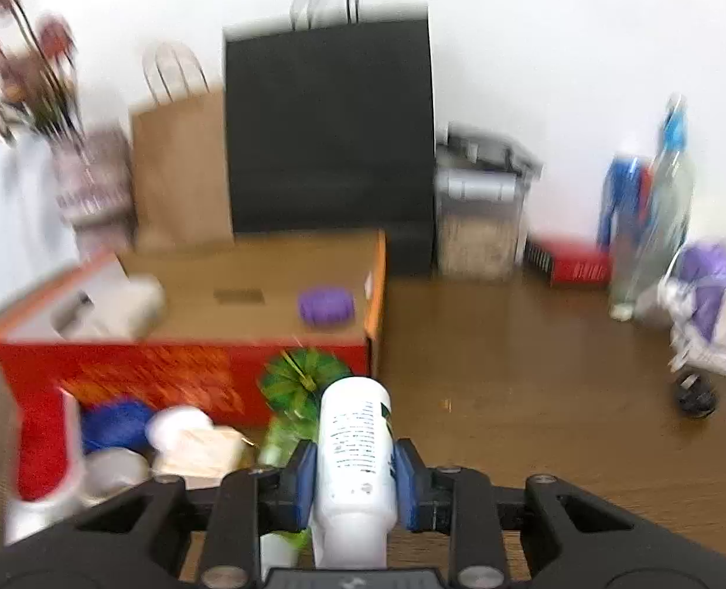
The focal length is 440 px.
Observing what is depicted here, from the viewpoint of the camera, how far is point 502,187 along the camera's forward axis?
0.46 metres

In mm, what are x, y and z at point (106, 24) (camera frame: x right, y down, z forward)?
(-432, -486, 551)

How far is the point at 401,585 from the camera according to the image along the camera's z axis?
5.1cm

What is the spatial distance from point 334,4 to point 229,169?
0.28 m

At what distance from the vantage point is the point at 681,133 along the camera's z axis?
439 millimetres

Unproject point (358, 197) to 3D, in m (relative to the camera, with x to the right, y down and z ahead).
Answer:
(-0.005, -0.113, 0.500)

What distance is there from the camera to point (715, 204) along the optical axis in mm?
493

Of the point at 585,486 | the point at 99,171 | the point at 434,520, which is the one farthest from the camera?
the point at 99,171

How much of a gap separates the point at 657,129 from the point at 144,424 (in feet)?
2.25

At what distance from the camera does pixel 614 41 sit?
44.9 centimetres

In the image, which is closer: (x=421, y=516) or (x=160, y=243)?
(x=421, y=516)

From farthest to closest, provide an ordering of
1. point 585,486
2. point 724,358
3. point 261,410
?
1. point 724,358
2. point 261,410
3. point 585,486

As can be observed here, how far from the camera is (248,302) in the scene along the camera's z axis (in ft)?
1.54

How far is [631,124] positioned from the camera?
0.49 meters

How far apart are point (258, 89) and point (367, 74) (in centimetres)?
13.2

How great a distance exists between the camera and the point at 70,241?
0.74 m

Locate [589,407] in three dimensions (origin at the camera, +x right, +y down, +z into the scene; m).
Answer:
(0.166, 0.078, 0.280)

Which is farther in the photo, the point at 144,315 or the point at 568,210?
the point at 568,210

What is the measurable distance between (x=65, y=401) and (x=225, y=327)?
0.600 feet

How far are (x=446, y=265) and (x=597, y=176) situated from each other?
0.864 ft

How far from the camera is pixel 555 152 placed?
53.5cm

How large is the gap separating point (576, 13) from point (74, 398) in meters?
0.70

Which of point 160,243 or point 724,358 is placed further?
point 160,243
